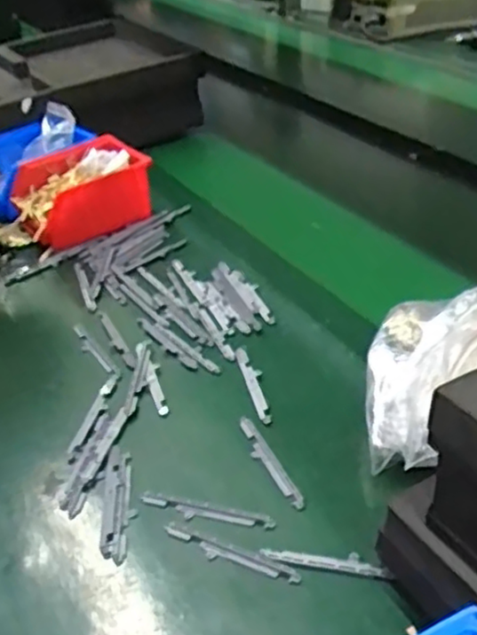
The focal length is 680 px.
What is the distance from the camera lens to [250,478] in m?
0.474

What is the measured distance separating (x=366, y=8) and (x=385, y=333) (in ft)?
3.877

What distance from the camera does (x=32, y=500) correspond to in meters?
0.459

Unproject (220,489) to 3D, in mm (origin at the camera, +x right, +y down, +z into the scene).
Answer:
(-12, 119, 466)

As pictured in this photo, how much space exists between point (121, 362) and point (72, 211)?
0.238 metres

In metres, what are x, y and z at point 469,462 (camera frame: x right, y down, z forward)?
(0.102, 0.064, 0.301)

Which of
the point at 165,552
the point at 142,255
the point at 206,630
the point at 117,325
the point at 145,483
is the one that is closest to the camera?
the point at 206,630

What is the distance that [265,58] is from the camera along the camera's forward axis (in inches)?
80.90

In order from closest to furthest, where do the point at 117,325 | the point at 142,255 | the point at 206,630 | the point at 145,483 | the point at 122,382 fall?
the point at 206,630, the point at 145,483, the point at 122,382, the point at 117,325, the point at 142,255

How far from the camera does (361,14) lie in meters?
1.485

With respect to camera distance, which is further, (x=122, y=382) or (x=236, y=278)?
(x=236, y=278)

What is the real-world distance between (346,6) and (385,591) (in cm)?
137.9

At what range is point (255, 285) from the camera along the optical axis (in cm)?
66.8

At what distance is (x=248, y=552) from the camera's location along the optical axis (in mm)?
421

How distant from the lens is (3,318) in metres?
0.677

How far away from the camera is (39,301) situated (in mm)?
696

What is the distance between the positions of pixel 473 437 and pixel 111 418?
0.305 meters

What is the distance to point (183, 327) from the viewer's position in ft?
2.045

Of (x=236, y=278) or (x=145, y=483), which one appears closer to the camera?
(x=145, y=483)

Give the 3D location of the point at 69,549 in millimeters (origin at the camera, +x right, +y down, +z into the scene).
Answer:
(-110, 151, 429)

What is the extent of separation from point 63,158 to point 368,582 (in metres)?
0.599

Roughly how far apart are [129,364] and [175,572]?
211mm

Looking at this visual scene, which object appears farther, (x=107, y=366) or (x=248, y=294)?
(x=248, y=294)
